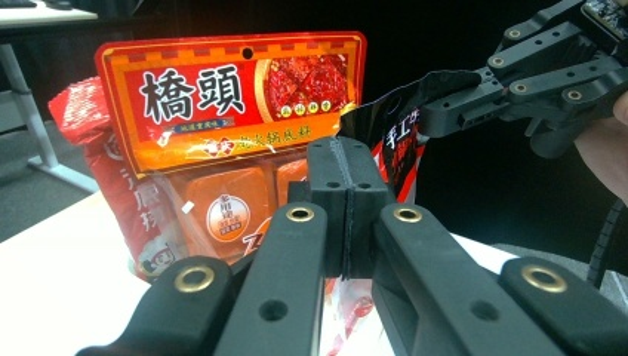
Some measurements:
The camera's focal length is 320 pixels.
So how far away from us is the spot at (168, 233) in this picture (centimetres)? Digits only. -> 26.6
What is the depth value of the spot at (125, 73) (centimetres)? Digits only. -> 19.2
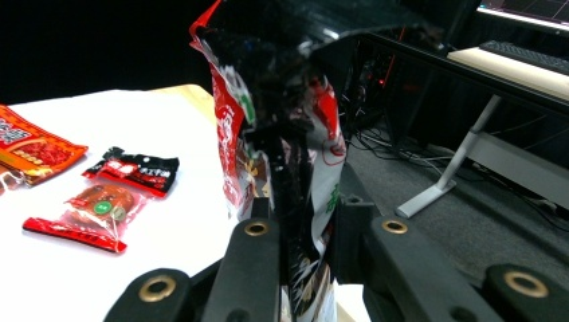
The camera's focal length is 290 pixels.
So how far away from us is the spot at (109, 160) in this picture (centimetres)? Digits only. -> 40.6
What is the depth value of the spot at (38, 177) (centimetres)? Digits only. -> 36.7
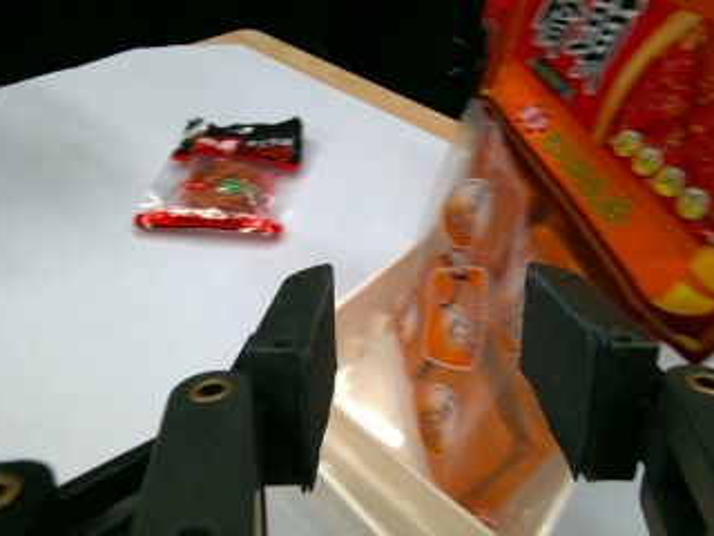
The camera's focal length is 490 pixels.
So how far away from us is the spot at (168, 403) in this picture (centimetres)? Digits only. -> 6.7
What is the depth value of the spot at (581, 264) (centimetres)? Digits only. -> 16.6
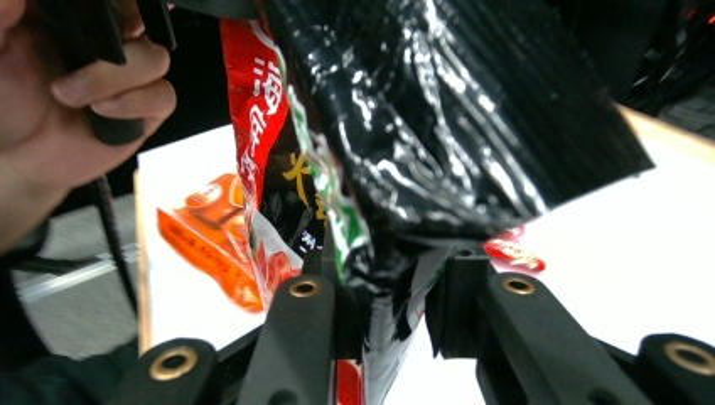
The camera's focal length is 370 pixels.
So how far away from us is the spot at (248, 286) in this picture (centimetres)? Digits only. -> 29.1
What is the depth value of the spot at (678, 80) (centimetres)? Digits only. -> 154.1
